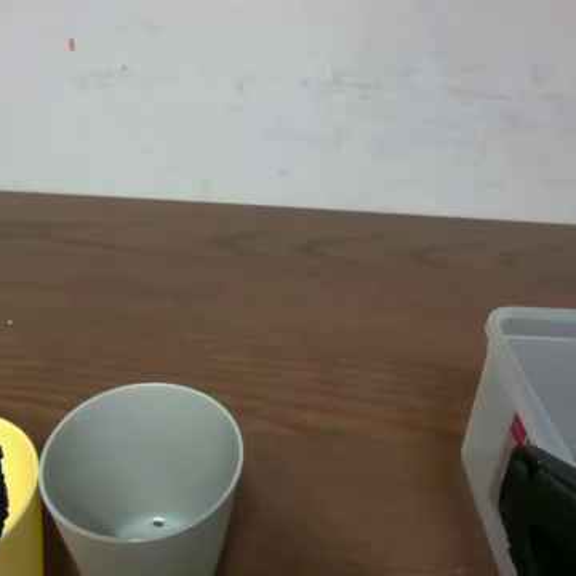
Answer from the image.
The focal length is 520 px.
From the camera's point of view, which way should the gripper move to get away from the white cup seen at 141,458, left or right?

right

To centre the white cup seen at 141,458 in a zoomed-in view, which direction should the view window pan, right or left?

left

